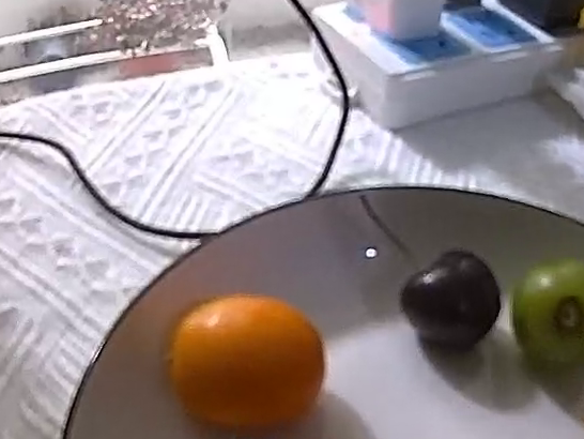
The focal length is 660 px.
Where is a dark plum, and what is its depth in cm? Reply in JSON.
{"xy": [451, 299], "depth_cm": 17.2}
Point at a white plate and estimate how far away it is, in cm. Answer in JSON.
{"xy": [141, 382], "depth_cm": 15.0}
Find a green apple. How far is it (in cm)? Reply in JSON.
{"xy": [566, 315], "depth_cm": 17.0}
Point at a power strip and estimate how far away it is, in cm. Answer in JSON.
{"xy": [441, 50], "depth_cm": 26.0}
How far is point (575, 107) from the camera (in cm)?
27.1
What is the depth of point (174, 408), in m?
0.15
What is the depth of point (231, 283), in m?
0.17
